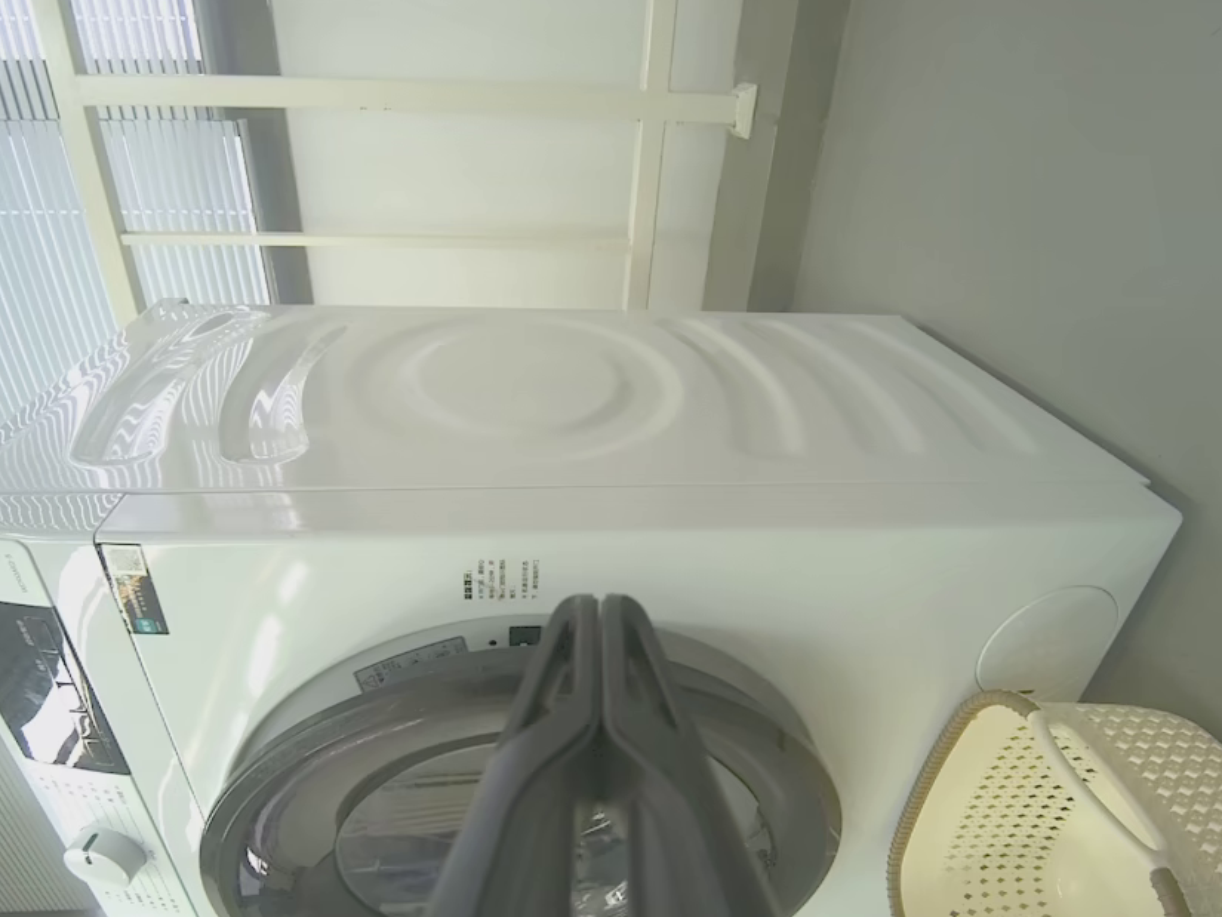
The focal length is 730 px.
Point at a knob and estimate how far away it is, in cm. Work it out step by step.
Pixel: (102, 857)
Edge pixels: (71, 841), (135, 873)
Size in pixels = sqrt((135 - 71)**2 + (873 - 841)**2) = 72 px
True size ~ 5.7 cm
Distance = focal length * true size / size in pixels = 730 * 5.7 / 72 = 57.8 cm
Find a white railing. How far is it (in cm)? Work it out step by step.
Pixel: (649, 104)
Edge pixels: (64, 145), (664, 145)
Size in pixels = 664 - 64 = 600 px
True size ~ 94.7 cm
Distance = focal length * true size / size in pixels = 730 * 94.7 / 600 = 115.2 cm
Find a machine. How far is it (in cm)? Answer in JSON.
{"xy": [248, 556], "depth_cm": 42.5}
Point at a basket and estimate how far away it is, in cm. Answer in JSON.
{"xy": [1117, 889], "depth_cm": 57.6}
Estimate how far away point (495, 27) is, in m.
1.150
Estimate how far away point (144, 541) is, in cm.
42.4
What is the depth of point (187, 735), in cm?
50.8
